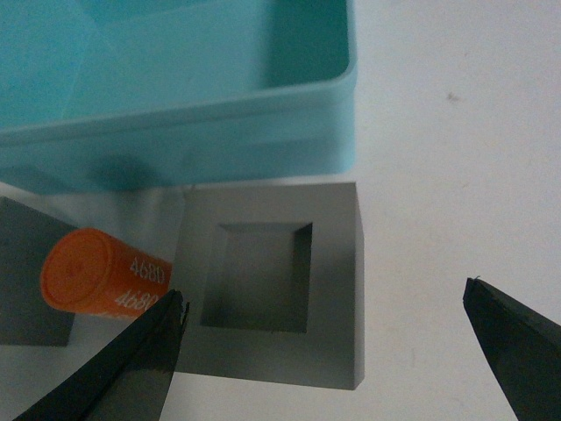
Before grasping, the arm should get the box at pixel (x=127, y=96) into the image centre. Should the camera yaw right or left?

Left.

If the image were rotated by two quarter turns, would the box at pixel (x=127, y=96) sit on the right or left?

Right.

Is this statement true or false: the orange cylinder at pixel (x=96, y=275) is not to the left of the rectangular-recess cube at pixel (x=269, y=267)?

False.

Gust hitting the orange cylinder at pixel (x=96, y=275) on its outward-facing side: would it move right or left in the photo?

Right.

